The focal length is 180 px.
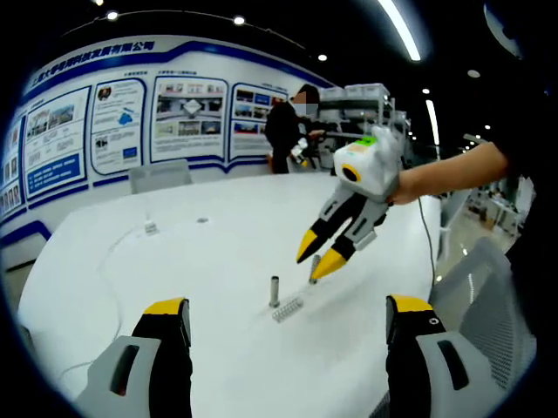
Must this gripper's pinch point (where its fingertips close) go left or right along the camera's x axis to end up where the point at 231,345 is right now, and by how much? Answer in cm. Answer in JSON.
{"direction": "left", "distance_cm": 7.3}

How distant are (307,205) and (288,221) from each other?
0.207 metres

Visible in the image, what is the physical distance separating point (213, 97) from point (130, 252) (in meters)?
2.201

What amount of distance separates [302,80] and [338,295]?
3387mm

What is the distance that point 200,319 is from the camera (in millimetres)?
221

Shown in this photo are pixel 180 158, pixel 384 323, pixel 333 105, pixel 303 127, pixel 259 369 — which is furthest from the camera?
pixel 333 105

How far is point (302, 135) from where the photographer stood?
1.614 m

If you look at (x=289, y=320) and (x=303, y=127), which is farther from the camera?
(x=303, y=127)

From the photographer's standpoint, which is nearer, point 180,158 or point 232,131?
point 180,158

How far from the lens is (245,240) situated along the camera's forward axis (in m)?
0.452

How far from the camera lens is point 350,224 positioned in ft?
0.750

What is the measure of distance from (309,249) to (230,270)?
178mm

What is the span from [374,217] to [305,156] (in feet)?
4.757

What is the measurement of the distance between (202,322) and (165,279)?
13.2 cm

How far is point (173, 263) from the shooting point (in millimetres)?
332

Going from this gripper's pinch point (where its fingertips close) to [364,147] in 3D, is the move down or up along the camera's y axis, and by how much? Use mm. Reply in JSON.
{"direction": "up", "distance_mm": 134}

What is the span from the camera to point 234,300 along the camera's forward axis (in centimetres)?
26.9

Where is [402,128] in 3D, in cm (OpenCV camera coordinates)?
(217.5, -157.7, 264.3)

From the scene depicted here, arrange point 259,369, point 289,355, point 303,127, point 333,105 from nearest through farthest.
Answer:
point 259,369 → point 289,355 → point 303,127 → point 333,105

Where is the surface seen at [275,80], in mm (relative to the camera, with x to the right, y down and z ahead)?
(-131, -2041, 2296)

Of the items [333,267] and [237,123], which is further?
[237,123]

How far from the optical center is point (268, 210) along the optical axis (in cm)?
67.0

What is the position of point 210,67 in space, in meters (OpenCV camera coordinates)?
(-0.919, -1.820, 1.623)

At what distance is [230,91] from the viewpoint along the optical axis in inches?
76.47

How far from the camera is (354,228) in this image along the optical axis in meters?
0.221

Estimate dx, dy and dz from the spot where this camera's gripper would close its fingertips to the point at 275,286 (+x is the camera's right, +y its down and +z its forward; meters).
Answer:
(-0.017, 0.043, 0.130)

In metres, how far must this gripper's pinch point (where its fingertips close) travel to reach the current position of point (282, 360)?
0.138
